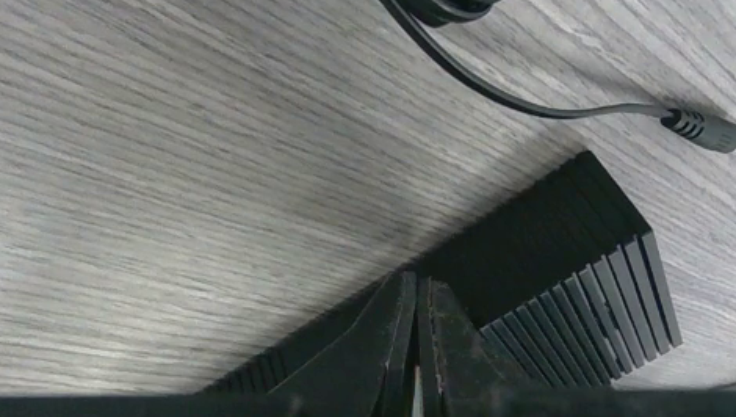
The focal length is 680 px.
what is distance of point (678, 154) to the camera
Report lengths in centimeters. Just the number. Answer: 17.1
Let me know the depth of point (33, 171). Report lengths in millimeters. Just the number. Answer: 117
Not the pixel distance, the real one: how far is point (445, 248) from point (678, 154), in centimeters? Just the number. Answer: 6.8
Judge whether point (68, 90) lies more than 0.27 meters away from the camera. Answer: no
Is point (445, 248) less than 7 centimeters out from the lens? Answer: no
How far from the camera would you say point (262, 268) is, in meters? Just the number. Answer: 0.151
